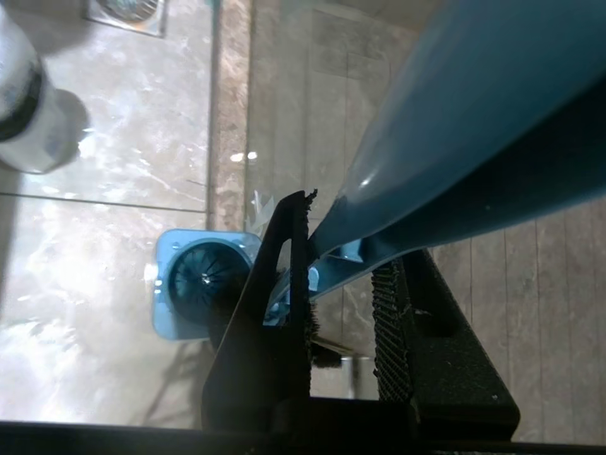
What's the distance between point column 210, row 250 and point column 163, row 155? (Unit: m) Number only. 0.231
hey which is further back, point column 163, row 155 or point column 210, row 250 point column 163, row 155
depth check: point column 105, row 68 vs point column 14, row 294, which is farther point column 105, row 68
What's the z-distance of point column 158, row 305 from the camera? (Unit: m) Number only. 0.354
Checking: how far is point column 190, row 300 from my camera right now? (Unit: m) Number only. 0.366
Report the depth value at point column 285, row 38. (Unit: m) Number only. 0.576
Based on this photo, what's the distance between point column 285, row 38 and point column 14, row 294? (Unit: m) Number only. 0.476
